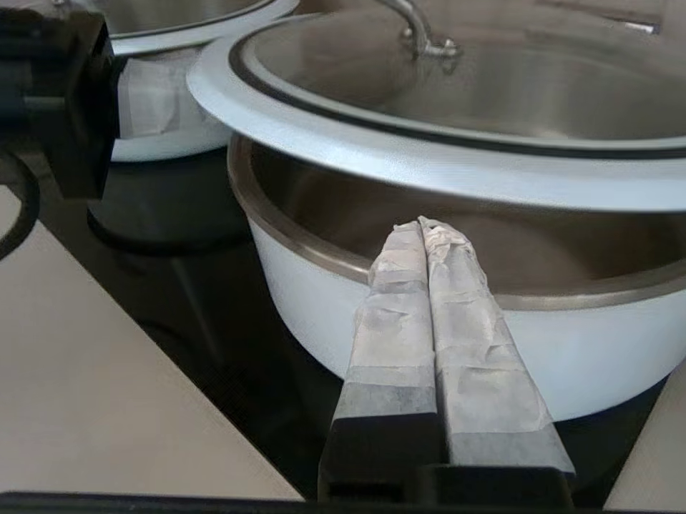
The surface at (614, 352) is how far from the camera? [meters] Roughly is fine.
0.20
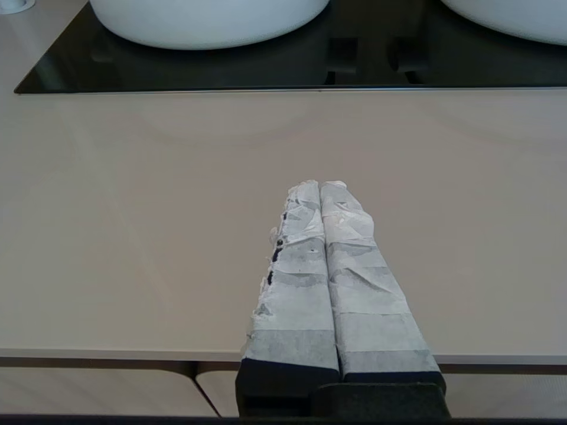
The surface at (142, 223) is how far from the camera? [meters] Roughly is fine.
0.29
